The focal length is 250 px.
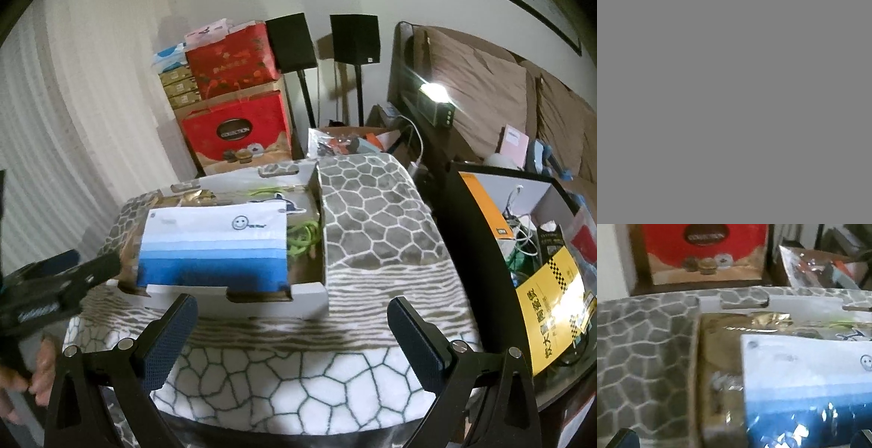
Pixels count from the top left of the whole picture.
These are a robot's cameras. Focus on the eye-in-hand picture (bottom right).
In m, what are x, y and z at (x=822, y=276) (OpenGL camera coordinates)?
(0.271, 0.189, -0.739)

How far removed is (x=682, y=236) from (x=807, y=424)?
57.9cm

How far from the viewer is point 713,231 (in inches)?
24.28

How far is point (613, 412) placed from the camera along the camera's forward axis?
23.7 centimetres

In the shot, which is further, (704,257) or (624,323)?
(704,257)

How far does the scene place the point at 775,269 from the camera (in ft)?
2.51

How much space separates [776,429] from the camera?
0.563ft

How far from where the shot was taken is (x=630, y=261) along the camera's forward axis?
2.282 ft

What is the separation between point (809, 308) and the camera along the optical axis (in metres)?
0.28

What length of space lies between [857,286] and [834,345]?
60.9cm

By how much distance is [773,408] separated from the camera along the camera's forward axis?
17.9 centimetres

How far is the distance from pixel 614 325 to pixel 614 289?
25.0 centimetres

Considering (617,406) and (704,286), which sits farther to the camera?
(704,286)

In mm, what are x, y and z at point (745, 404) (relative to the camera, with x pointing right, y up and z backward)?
(8, -49, -178)

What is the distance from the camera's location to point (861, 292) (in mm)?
412

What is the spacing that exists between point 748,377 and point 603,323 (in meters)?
0.25

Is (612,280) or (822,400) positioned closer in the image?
(822,400)
